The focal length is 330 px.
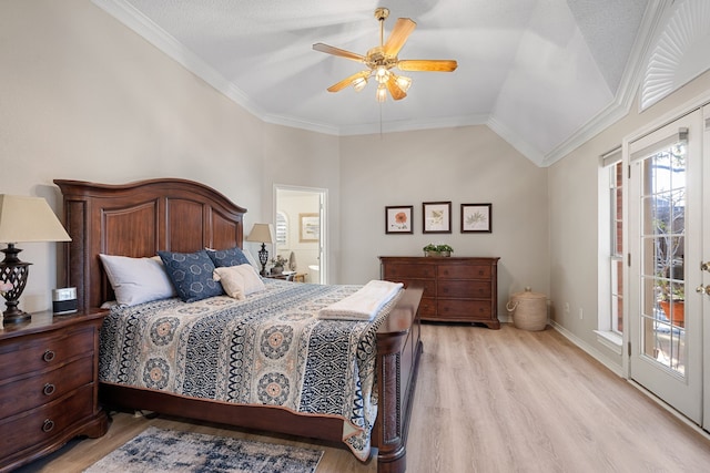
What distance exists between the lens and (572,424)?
2.09 m

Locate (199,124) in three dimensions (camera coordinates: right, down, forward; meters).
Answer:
(-1.66, -1.19, 3.50)

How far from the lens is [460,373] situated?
291cm

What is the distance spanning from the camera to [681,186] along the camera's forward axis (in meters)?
2.23

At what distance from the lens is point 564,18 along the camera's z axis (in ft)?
8.34

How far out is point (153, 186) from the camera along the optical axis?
282 centimetres

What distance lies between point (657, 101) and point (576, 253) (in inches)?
74.2

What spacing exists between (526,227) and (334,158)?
3101 mm

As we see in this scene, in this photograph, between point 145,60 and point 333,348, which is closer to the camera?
point 333,348

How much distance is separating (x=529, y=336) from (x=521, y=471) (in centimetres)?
274

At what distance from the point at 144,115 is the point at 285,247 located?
482 centimetres

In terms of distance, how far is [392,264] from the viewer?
4.75 m

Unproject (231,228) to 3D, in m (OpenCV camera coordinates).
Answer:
(-1.43, -0.09, 3.82)

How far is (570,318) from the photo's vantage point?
3.96m

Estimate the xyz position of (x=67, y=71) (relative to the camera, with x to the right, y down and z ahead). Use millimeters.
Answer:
(-1986, -1141, 2273)

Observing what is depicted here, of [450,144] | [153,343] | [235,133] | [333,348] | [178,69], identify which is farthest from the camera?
[450,144]

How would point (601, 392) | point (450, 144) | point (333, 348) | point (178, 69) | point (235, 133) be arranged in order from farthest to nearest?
point (450, 144)
point (235, 133)
point (178, 69)
point (601, 392)
point (333, 348)

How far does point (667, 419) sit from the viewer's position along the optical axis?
2.13 meters

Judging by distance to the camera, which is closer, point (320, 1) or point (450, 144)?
point (320, 1)

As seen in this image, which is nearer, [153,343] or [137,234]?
[153,343]

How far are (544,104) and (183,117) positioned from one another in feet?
12.7

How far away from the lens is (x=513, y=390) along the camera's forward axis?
8.45 feet

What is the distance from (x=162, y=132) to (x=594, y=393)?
167 inches
